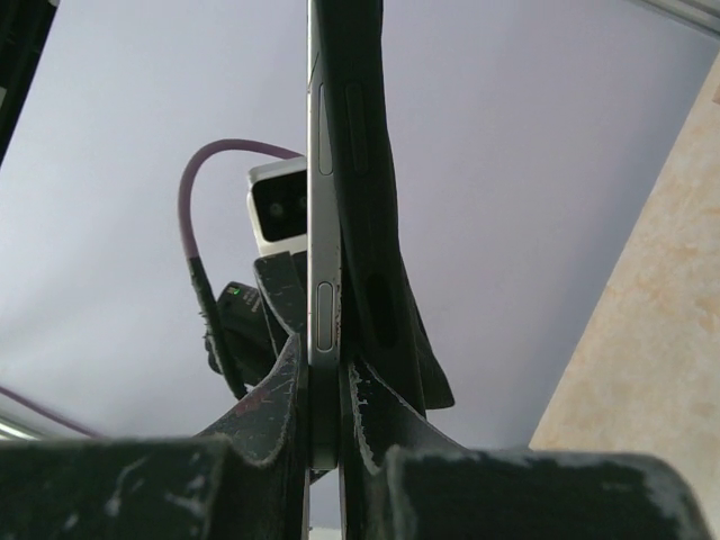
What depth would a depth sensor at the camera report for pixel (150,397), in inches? It's roughly 30.7 inches from the lens.
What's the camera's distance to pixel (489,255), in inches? It's about 30.2 inches away.
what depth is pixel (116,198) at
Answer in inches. I'd estimate 29.5 inches.
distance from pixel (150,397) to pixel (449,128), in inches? 25.3 inches or so.
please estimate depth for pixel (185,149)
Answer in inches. I'd say 29.2 inches.
